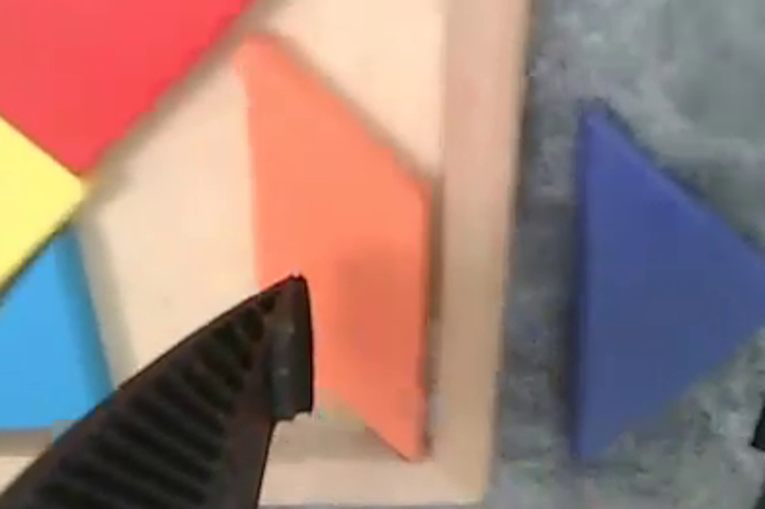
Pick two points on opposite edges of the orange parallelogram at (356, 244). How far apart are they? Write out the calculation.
Physical span: about 2.9 cm
Endpoints: (256, 254), (429, 238)
Apparent span = sqrt((429 - 256)^2 + (254 - 238)^2) = 174 px
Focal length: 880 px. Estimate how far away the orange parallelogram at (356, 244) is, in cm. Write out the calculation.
Depth = focal length * physical span / apparent span = 880 * 2.9 / 174 = 14.7 cm
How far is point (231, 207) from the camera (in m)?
0.14
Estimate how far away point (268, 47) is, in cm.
13.1
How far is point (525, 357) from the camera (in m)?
0.16
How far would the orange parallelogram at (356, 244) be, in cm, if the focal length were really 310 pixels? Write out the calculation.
Depth = focal length * physical span / apparent span = 310 * 2.9 / 174 = 5.2 cm
